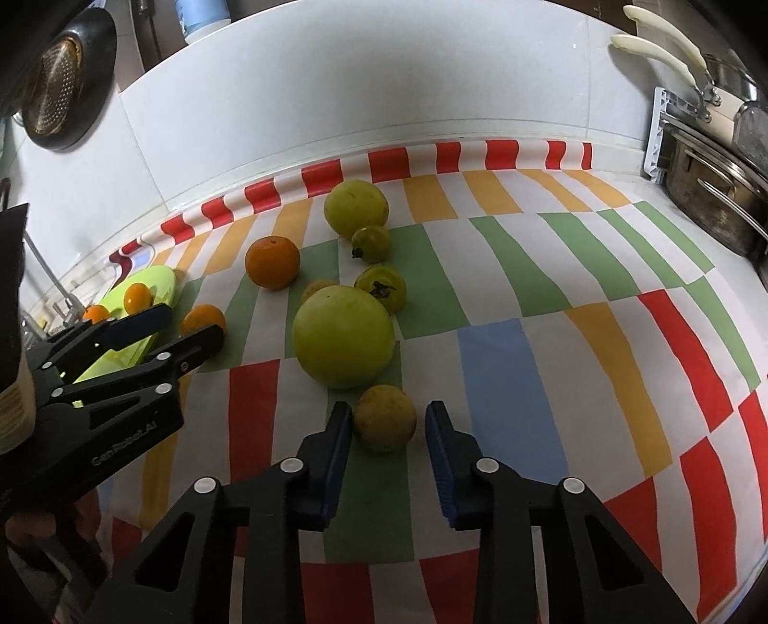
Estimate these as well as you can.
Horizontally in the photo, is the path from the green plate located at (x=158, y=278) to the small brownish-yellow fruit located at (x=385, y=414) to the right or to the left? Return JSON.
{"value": "right"}

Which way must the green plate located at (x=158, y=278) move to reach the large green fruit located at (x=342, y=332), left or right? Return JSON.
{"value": "right"}

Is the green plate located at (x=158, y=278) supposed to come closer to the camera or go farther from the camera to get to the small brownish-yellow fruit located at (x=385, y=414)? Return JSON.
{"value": "closer"}

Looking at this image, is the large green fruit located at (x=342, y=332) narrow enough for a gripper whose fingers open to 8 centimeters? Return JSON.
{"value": true}

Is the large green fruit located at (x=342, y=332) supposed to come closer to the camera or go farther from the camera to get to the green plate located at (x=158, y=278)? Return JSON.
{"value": "farther"}

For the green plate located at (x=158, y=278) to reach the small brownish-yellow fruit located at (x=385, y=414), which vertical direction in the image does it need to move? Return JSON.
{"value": "down"}

